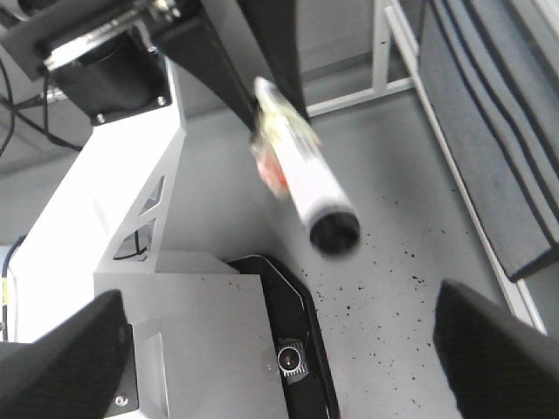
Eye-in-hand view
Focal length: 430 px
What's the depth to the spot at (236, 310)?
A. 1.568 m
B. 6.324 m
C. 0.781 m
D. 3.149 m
C. 0.781 m
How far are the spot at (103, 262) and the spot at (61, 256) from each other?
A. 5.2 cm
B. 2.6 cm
A. 5.2 cm
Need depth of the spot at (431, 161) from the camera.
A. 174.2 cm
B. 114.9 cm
B. 114.9 cm
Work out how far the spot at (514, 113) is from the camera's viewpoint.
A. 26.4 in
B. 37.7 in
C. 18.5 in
C. 18.5 in
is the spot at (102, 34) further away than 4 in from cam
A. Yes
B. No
A. Yes
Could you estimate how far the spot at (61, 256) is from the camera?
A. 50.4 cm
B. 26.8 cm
A. 50.4 cm
